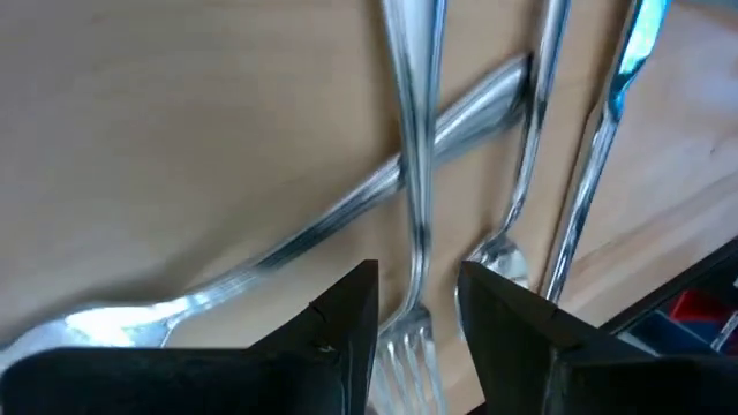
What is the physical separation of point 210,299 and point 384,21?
75 millimetres

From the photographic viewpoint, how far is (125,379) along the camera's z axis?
0.115ft

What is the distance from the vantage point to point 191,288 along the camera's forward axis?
0.088 meters

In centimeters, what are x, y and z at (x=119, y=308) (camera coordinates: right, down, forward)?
(-5.5, 2.1, 8.1)

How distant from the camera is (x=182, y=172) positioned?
73 millimetres

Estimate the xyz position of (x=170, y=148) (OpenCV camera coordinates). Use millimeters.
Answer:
(-38, -12, 70)

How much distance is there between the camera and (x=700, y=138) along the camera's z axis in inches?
7.11

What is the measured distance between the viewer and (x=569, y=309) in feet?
0.690

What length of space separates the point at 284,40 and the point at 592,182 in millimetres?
127

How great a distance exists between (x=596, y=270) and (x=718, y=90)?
0.325 feet

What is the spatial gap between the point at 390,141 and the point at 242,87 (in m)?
0.037

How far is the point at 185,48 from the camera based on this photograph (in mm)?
64

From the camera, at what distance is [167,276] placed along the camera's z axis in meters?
0.083

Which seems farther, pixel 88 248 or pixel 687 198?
pixel 687 198

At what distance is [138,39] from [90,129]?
0.017m

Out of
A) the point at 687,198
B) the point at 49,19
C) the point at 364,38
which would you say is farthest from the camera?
the point at 687,198

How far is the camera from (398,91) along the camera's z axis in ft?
0.278

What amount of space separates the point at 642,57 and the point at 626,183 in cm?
6.8

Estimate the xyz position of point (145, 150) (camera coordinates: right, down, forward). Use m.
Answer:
(-0.042, -0.011, 0.069)

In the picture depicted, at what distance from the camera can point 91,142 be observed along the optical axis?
0.064 m

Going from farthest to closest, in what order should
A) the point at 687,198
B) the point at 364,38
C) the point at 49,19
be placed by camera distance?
the point at 687,198
the point at 364,38
the point at 49,19

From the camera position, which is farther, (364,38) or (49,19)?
(364,38)

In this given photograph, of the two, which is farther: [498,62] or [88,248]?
[498,62]
